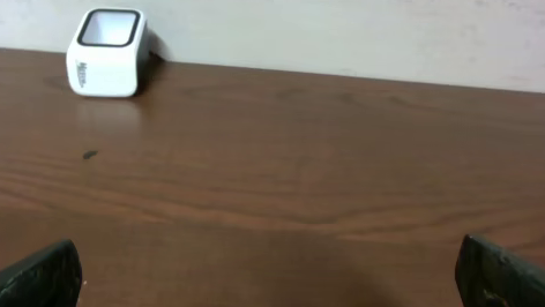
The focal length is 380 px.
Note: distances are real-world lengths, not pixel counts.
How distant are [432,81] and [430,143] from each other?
0.191m

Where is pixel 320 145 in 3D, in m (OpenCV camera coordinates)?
(0.055, -0.009, 0.433)

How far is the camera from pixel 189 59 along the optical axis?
598mm

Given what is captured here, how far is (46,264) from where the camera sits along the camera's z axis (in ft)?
0.282

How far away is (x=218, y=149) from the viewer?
0.410 metres

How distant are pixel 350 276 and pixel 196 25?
1.439ft

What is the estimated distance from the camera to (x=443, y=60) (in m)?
0.582

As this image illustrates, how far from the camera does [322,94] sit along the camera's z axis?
54.5cm

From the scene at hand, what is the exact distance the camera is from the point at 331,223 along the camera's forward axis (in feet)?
1.094

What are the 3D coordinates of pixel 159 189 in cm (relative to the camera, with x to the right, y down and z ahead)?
(-10.6, 3.4, 35.0)

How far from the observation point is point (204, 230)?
0.314 meters

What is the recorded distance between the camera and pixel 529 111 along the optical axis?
21.75 inches

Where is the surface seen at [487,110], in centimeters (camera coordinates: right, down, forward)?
(31.1, -6.3, 54.5)

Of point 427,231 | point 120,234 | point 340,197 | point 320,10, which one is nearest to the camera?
point 120,234

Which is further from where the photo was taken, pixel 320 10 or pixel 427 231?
pixel 320 10

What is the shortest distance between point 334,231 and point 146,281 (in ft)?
0.512

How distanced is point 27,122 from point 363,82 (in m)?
0.464

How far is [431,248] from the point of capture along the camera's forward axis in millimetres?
320

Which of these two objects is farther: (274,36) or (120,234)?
(274,36)

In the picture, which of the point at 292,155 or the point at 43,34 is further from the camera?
the point at 43,34

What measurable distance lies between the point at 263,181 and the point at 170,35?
13.14 inches

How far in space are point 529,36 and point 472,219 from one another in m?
0.369

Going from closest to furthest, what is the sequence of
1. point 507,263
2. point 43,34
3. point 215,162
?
point 507,263
point 215,162
point 43,34
